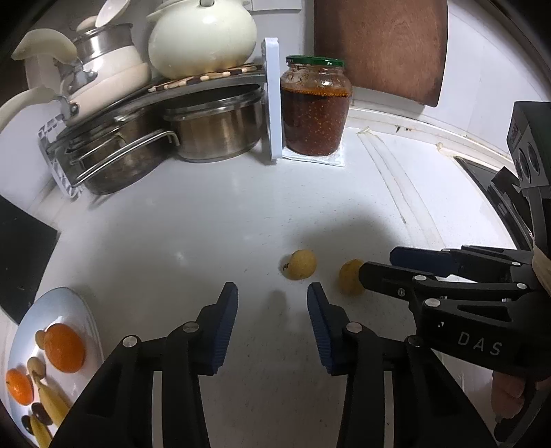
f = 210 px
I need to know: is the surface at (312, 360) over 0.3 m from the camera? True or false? False.
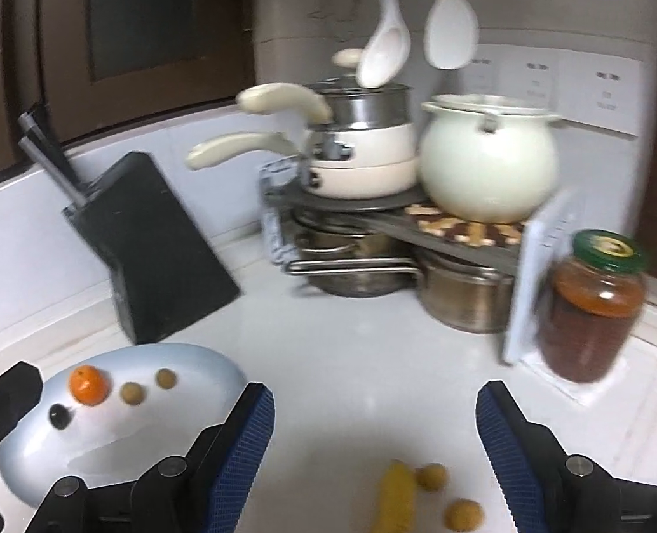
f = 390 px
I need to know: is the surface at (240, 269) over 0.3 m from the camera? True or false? True.
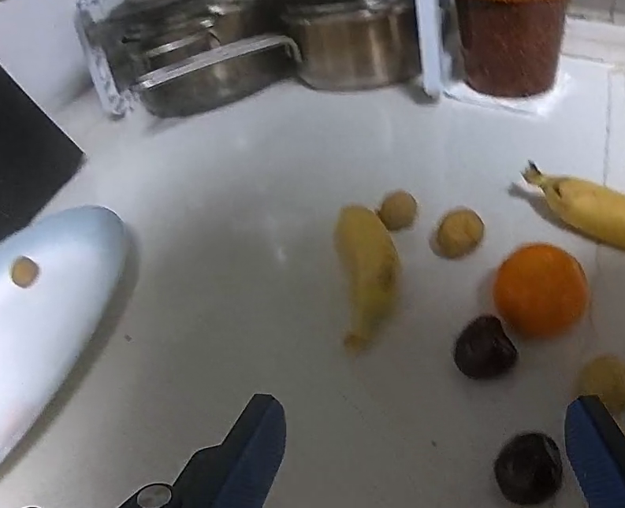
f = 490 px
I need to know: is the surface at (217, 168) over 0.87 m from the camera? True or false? False.
